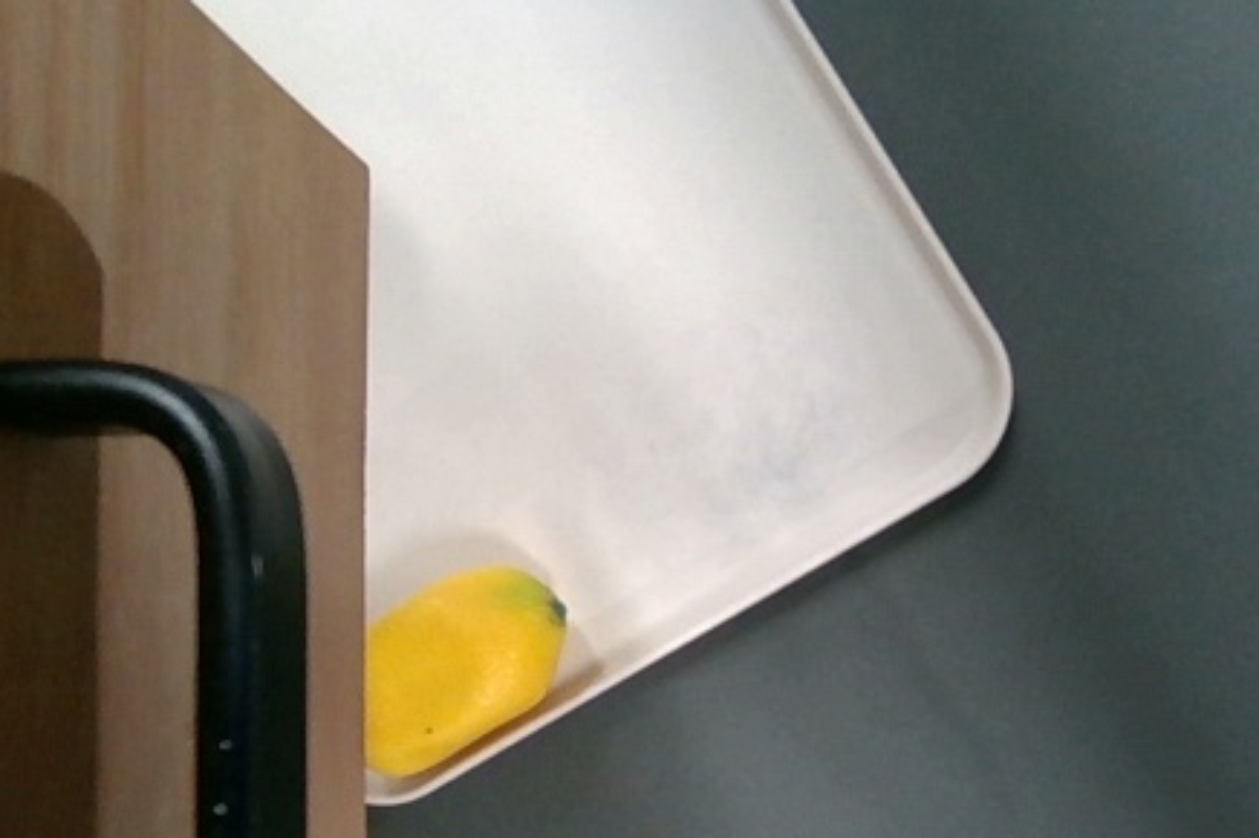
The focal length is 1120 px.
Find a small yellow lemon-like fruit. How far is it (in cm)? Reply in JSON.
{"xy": [463, 657], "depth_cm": 33.6}
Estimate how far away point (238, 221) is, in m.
0.175
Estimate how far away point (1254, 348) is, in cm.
34.3
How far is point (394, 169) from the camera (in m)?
0.386
